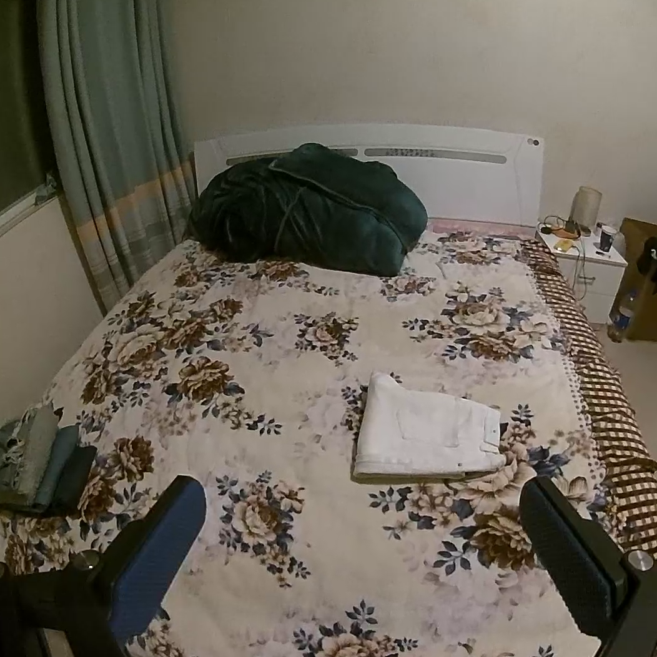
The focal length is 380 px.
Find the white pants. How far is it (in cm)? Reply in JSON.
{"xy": [423, 434], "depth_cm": 75.3}
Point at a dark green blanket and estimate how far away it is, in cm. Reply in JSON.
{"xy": [308, 213], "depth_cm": 128.6}
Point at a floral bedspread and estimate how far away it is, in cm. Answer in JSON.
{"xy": [257, 341], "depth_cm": 102.8}
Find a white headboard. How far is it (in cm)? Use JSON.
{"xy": [456, 150], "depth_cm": 153.7}
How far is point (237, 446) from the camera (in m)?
0.785
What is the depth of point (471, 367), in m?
0.940
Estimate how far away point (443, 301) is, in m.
1.169
